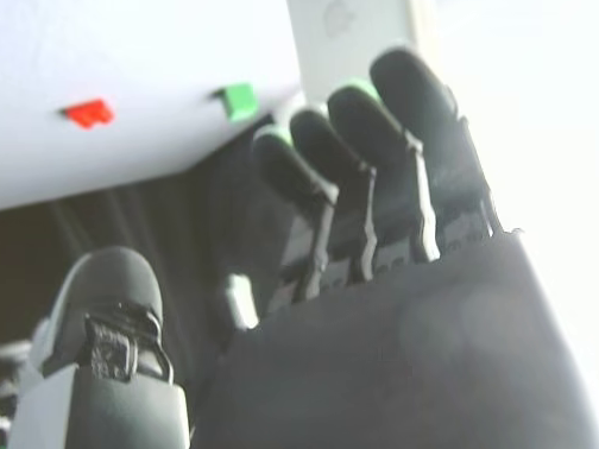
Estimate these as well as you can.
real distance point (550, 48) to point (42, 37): 52.1 centimeters.
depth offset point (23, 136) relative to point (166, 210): -50.5 centimeters.
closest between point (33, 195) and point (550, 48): Point (550, 48).
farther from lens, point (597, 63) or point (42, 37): Point (597, 63).
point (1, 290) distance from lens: 64.1 centimeters.
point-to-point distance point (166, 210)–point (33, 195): 27.7 centimeters.
